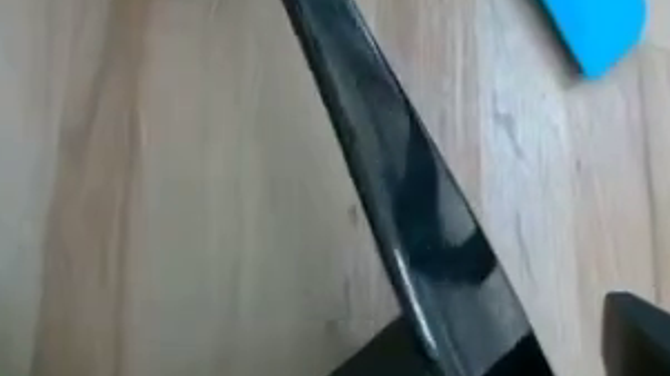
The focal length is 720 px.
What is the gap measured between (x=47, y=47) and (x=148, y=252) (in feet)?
0.076

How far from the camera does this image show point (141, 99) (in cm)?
8.2

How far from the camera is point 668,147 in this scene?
0.452 feet

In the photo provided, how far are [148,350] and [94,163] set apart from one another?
2.0 cm

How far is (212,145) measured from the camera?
8.5cm

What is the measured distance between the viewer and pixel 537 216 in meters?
0.115

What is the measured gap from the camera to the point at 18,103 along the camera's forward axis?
0.077 metres

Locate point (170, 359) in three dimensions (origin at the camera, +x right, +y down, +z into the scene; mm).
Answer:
(-17, 18, 79)

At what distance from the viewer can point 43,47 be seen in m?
0.079

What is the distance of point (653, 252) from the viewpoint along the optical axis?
130 mm

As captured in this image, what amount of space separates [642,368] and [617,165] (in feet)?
0.177

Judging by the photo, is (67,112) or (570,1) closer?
(67,112)

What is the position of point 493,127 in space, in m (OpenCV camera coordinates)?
(0.025, -0.010, 0.112)

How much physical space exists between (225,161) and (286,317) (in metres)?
0.019

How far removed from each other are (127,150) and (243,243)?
1.6 centimetres

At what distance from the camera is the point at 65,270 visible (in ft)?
0.250

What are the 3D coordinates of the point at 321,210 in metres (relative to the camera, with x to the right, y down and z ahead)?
(-0.001, 0.003, 0.091)

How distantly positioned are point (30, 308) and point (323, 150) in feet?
0.122

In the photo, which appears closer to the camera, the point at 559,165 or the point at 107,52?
the point at 107,52

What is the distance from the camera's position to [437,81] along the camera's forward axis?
107 mm

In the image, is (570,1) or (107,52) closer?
(107,52)
